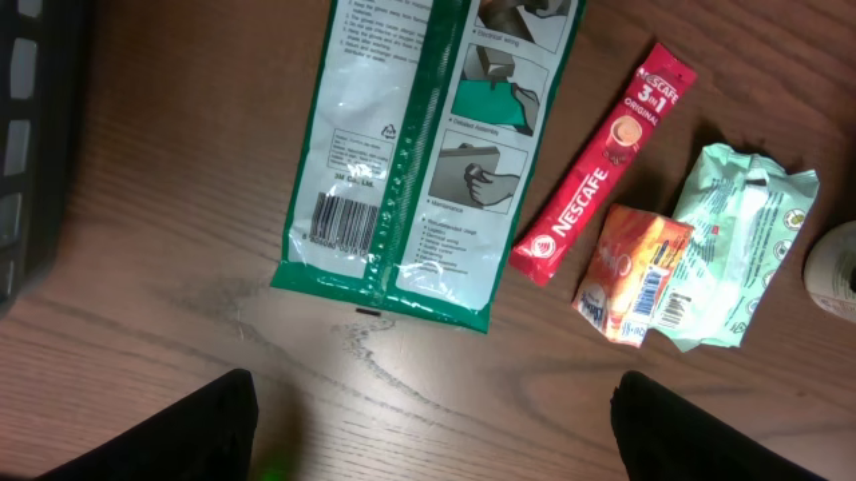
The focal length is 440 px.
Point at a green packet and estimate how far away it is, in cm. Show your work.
Position in the image: (744, 205)
Opposite edges: (674, 342), (767, 158)
Size in the image = sqrt((767 - 674)^2 + (342 - 158)^2) = 206 px
Physical size ≈ 12.7 cm
Depth = focal length * physical size / size in the image = 440 * 12.7 / 206 = 27.1 cm
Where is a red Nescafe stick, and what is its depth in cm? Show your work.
Position in the image: (664, 78)
Opposite edges: (523, 271), (677, 58)
Size in the image = sqrt((677 - 523)^2 + (271 - 58)^2) = 263 px
Physical size ≈ 15.5 cm
Depth = focal length * physical size / size in the image = 440 * 15.5 / 263 = 25.9 cm
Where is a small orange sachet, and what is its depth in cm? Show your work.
Position in the image: (644, 241)
Opposite edges: (606, 334), (654, 214)
Size in the image = sqrt((654 - 606)^2 + (334 - 214)^2) = 129 px
Physical size ≈ 7.1 cm
Depth = focal length * physical size / size in the image = 440 * 7.1 / 129 = 24.2 cm
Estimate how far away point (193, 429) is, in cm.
7.4
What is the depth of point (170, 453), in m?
0.067
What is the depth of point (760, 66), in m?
0.262
